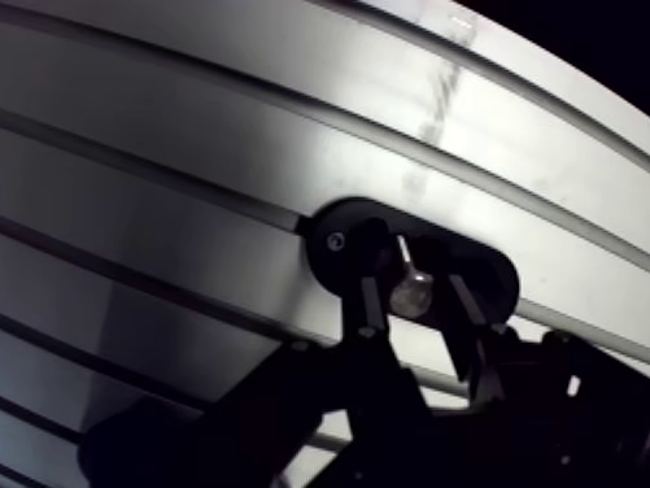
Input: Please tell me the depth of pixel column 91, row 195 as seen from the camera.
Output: It's 21.0 cm away.
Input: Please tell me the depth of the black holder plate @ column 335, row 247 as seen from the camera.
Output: It's 21.4 cm away.
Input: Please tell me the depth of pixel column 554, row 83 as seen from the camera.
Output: It's 21.9 cm away.
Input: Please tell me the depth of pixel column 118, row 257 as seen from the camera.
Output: It's 21.6 cm away.
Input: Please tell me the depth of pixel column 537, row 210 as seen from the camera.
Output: It's 23.4 cm away.
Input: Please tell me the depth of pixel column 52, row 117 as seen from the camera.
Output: It's 20.2 cm away.
